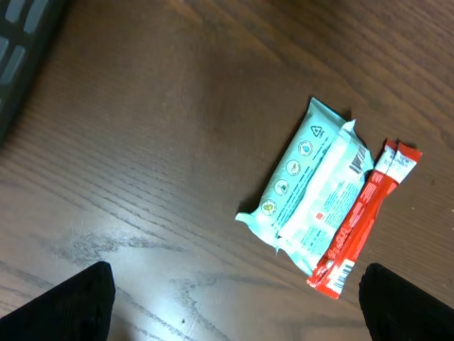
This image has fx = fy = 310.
Question: The teal packet @ (x=318, y=179) sits on which side of the fingers, left or right?
Answer: Right.

Question: How deep is the teal packet @ (x=318, y=179) relative to the fingertips, in the gripper's pointing direction? A rough figure will do.
Answer: 154 millimeters.

